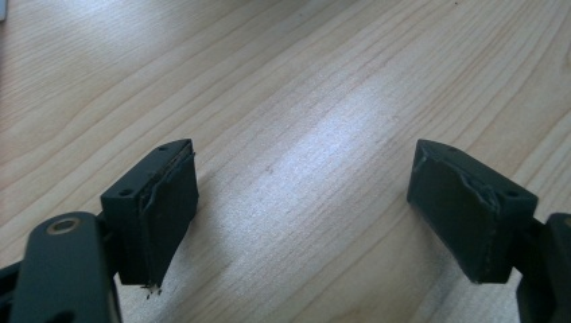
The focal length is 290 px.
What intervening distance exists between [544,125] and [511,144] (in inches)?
0.72

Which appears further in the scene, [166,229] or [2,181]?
[2,181]

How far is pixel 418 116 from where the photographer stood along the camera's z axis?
11.9 centimetres

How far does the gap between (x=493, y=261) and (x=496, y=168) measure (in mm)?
57

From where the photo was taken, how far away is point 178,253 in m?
0.098

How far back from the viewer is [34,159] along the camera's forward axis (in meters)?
0.113

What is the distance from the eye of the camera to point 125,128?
0.388ft

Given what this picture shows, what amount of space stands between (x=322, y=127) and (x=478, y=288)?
7.6cm

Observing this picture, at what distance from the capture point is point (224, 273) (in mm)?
95

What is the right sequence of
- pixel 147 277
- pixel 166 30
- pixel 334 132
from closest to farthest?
pixel 147 277 → pixel 334 132 → pixel 166 30

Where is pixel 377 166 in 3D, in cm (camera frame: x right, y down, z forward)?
(3.5, 0.2, 11.0)

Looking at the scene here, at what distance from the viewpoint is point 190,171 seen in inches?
3.55

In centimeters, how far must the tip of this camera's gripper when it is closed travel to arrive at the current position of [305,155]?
0.5

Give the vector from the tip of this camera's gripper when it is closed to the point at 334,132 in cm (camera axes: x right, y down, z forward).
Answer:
(1.0, -1.4, 0.5)

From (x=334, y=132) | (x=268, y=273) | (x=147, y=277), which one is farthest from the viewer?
(x=334, y=132)

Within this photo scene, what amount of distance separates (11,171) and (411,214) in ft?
0.492

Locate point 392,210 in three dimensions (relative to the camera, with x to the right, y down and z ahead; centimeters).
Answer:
(3.8, 1.7, 10.3)

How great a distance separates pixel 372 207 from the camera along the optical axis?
0.340 ft

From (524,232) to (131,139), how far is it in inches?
5.04

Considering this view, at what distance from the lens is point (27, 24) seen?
0.470ft

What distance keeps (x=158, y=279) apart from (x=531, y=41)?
7.09 inches

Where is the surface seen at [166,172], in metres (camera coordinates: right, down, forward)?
(-0.031, 0.003, 0.076)

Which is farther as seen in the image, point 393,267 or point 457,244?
point 393,267

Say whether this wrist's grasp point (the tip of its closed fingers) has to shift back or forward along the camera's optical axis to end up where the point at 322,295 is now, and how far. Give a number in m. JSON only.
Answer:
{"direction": "back", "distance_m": 0.019}

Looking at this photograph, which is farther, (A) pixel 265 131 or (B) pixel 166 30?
(B) pixel 166 30

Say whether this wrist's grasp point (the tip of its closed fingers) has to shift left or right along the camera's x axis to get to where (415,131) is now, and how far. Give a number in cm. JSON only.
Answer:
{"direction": "right", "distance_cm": 4.2}

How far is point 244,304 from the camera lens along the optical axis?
9.1cm
